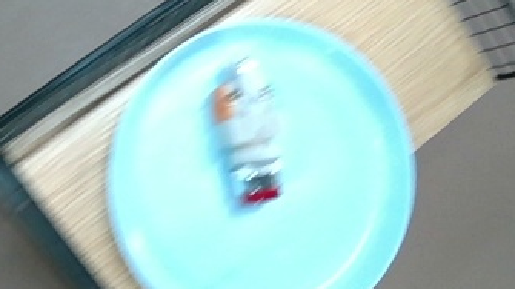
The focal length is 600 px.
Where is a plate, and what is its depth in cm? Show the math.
Location: (271, 271)
Edge pixels: (108, 180), (414, 180)
Size in pixels = 414 − 108 = 306 px
True size ≈ 18.7 cm
Depth = focal length × true size ÷ size in pixels = 600 × 18.7 ÷ 306 = 36.7 cm
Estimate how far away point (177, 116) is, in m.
0.343
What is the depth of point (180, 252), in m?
0.342
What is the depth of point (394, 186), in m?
0.370
